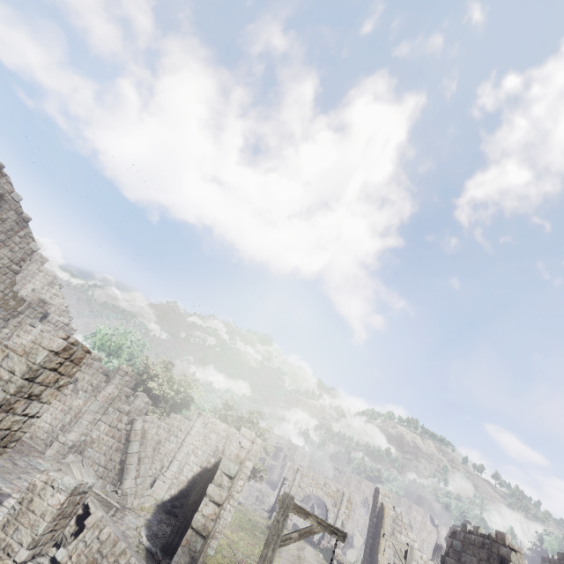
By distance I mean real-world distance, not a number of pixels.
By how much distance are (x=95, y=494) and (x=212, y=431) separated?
9.92 meters

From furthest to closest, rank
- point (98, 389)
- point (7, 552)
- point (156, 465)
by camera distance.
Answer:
point (156, 465) > point (98, 389) > point (7, 552)

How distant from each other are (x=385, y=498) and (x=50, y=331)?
30.7 metres

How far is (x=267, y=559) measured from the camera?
571cm

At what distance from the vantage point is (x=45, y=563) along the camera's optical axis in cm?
860

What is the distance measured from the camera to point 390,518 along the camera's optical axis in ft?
76.1

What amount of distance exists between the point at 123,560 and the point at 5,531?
11.5 feet

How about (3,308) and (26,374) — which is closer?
(26,374)

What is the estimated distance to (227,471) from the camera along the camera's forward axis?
37.1 ft

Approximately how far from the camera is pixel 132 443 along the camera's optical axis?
17.3m

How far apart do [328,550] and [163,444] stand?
827 inches

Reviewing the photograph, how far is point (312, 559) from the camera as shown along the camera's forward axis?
920 inches

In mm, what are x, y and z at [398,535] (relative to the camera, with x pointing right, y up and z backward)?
(9756, -21169, -23562)

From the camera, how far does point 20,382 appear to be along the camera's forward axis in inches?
232

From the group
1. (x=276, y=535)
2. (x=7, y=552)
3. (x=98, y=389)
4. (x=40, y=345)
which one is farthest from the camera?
(x=98, y=389)

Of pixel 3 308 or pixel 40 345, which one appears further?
pixel 3 308

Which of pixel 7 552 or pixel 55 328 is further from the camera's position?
pixel 55 328

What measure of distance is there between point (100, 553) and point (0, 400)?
21.9ft

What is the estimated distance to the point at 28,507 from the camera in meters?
8.60

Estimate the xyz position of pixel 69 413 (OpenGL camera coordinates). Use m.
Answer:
(-13.86, -8.58, -18.36)

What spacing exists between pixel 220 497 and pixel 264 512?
27851mm

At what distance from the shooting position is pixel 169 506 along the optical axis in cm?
1827

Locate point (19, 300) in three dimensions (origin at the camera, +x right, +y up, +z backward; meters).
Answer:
(-19.45, -1.41, -20.92)
